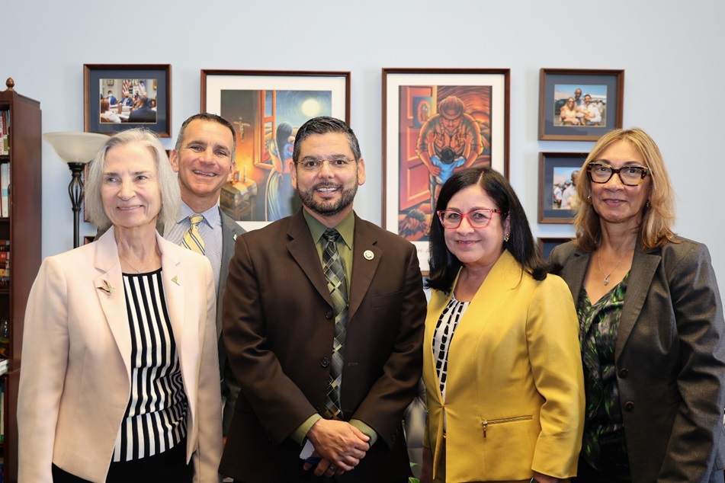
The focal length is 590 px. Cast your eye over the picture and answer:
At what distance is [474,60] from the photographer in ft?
11.7

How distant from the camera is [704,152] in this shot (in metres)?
3.64

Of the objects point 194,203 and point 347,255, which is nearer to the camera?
point 347,255

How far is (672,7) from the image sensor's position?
3605 mm

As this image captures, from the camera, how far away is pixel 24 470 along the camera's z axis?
170 centimetres

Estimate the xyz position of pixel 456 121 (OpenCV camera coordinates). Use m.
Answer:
(0.56, -0.72, 3.53)

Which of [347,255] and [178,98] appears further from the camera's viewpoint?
[178,98]

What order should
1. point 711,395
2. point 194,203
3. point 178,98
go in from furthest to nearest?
point 178,98
point 194,203
point 711,395

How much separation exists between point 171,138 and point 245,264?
1.85 m

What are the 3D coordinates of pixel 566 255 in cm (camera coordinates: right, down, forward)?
(75, 5, 218)

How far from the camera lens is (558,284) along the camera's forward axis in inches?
72.1

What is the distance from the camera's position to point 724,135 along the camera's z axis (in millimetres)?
3633

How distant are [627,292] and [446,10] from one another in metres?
2.31

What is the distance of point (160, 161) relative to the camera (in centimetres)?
194

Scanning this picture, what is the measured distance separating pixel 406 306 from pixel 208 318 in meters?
0.67

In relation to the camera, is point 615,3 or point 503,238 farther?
point 615,3

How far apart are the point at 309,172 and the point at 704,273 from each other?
1.28 metres

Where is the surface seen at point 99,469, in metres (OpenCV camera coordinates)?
(-0.75, 0.65, 1.69)

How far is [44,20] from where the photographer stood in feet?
11.5

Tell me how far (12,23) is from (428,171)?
2.62 m

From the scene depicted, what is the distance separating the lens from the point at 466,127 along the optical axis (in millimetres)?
3535

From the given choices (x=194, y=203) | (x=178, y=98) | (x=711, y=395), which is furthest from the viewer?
(x=178, y=98)

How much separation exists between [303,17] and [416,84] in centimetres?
79
